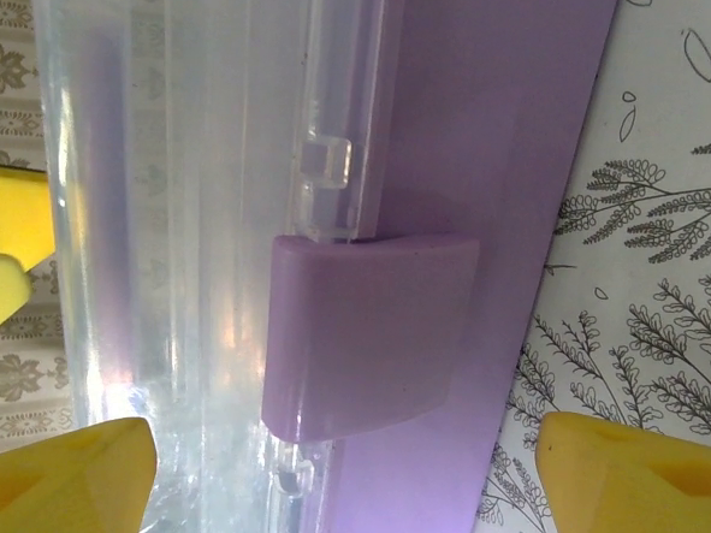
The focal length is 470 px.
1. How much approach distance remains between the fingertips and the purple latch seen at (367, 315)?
That'd be 1.5 cm.
